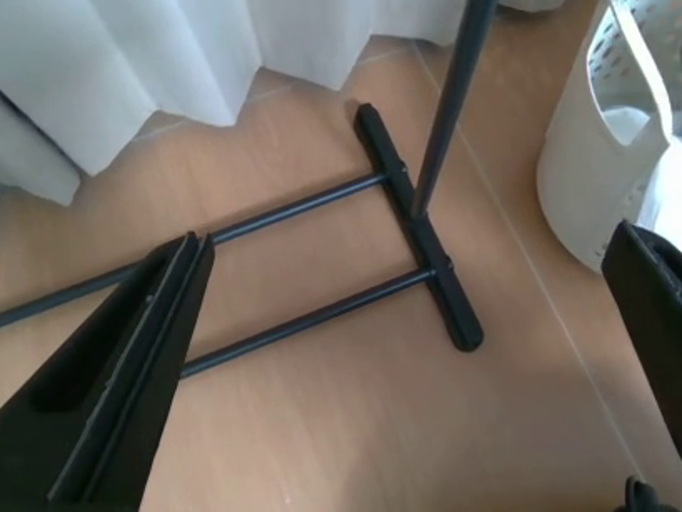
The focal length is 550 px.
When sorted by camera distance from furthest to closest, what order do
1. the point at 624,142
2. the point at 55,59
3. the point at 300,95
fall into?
the point at 300,95, the point at 55,59, the point at 624,142

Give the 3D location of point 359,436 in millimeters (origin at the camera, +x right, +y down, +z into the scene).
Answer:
(26, 244, 736)

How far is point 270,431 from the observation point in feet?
2.426

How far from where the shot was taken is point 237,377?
0.766 metres

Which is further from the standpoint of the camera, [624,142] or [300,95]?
[300,95]

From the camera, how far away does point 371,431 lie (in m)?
0.737

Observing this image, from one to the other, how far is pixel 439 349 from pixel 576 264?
25.2 centimetres

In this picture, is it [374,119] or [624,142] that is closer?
[624,142]

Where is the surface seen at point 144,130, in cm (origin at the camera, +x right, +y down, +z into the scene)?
(-31.0, -19.8, 89.2)

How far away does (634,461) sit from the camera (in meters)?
0.719

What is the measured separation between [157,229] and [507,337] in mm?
544

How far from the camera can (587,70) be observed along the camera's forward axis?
0.560 metres

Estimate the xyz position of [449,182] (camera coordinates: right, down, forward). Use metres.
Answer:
(0.174, -0.116, 0.865)

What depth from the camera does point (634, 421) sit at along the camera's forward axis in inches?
29.00

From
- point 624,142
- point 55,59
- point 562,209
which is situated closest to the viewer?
point 624,142

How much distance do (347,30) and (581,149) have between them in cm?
36.1

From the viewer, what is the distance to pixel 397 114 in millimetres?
906

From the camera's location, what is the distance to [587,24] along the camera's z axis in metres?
0.961

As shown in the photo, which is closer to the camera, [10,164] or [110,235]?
[10,164]

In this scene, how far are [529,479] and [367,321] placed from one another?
306mm

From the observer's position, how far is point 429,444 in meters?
0.730

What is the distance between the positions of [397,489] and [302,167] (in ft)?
1.624

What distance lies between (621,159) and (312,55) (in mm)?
466
